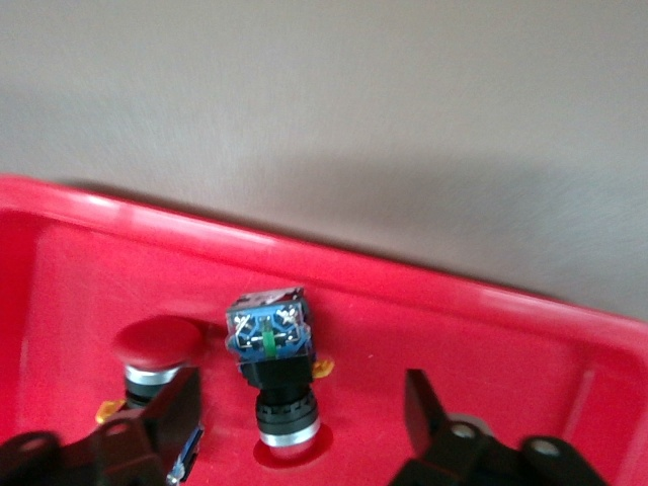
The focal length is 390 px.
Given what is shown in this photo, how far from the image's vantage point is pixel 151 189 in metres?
0.19

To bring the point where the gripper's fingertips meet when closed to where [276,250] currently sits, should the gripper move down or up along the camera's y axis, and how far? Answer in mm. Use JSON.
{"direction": "up", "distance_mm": 61}

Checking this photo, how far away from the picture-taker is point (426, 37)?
0.570ft

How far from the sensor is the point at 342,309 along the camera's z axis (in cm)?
19.3

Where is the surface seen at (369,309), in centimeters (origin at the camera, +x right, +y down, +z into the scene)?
(2.1, 3.0, 19.3)

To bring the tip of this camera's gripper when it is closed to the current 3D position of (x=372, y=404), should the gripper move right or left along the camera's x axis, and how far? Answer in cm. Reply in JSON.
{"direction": "right", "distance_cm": 3.4}

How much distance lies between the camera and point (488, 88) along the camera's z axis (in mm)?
177

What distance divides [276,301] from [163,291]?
0.06m

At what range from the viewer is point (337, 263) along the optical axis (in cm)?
15.9

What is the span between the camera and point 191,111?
0.18 metres

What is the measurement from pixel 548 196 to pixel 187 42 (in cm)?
18.1

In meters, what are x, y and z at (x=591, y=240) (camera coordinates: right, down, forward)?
(0.127, -0.003, 0.187)

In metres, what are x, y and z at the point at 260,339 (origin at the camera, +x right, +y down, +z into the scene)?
(-0.028, 0.039, 0.167)

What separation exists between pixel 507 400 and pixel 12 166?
0.885 feet

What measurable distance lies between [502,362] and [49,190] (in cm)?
22.0

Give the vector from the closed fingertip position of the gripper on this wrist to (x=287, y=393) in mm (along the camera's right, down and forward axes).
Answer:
(-7, 2, 7)

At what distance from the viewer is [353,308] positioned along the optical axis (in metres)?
0.19

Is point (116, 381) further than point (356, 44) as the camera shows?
Yes

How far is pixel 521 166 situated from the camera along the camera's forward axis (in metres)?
0.18

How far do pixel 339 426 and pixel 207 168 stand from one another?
14.7cm

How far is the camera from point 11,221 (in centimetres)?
16.9

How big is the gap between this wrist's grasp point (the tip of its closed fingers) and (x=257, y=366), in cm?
2.3

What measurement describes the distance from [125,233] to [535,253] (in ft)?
0.61

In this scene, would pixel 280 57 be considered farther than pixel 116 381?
No
